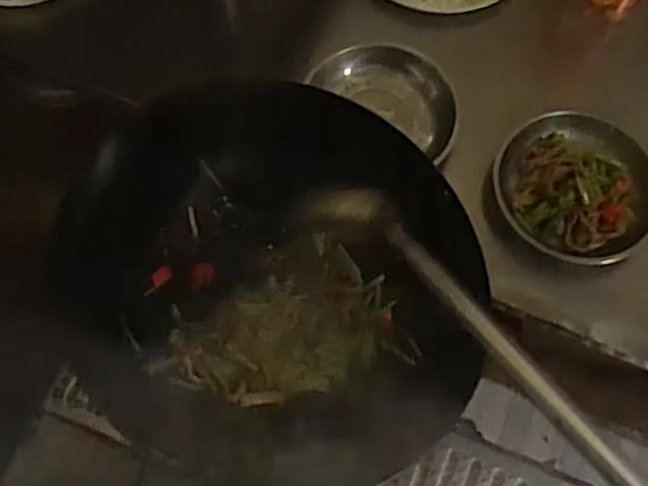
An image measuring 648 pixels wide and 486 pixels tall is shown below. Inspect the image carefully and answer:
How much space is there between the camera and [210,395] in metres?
0.663

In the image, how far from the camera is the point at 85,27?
46.66 inches

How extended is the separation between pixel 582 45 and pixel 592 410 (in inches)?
27.56

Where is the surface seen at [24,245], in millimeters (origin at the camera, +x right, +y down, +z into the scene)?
(-830, 8, 2024)

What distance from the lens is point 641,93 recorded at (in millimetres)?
949

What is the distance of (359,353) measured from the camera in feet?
2.342

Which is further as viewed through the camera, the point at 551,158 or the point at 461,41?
the point at 461,41

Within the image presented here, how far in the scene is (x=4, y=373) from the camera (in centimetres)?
195.3

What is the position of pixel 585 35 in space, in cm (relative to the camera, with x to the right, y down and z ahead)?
(34.6, -27.5, 97.2)

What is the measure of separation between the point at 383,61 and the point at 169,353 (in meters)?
0.416

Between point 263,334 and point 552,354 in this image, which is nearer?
point 263,334

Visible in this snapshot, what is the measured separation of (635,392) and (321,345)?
0.853m

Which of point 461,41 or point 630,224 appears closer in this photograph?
point 630,224

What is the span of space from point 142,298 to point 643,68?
698mm

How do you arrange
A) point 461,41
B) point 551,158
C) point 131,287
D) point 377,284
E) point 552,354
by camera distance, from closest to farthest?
point 131,287
point 377,284
point 551,158
point 461,41
point 552,354

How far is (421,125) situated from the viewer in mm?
856

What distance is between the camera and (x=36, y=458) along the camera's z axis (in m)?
1.589

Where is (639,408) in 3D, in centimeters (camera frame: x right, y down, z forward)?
(56.4, 29.6, 132.5)

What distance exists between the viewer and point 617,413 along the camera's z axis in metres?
1.341

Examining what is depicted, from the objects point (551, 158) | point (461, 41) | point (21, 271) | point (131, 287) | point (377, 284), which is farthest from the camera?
point (21, 271)

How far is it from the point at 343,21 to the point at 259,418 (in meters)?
0.498

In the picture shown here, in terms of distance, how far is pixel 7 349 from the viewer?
1.981 meters

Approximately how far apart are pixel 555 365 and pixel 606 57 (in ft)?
1.955
